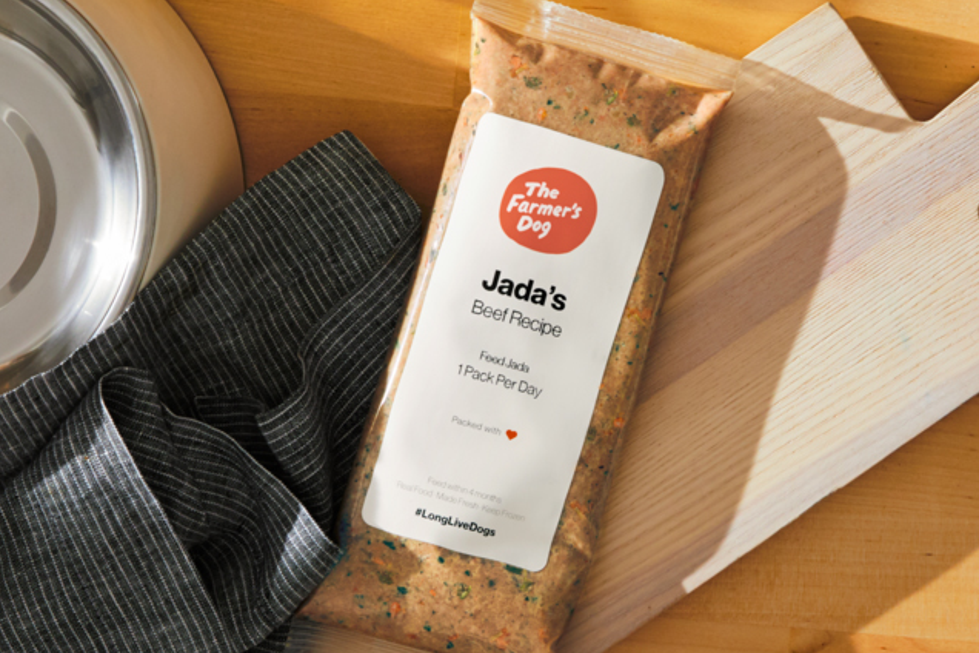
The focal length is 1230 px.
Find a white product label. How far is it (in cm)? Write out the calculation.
Position in the image: (511, 342)
Edge pixels: (450, 545), (576, 139)
Span in pixels = √((576 − 450)² + (545 − 139)²) = 425 px
True span ≈ 17.1 cm
Depth = focal length × true span ÷ span in pixels = 1230 × 17.1 ÷ 425 = 49.5 cm
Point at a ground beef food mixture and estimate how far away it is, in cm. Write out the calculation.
Position in the image: (487, 587)
Edge pixels: (445, 652), (611, 65)
Span in pixels = √((611 − 445)² + (652 − 65)²) = 610 px
True span ≈ 24.7 cm
Depth = focal length × true span ÷ span in pixels = 1230 × 24.7 ÷ 610 = 49.8 cm
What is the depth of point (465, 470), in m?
0.494
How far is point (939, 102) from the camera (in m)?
0.531
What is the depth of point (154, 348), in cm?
50.9
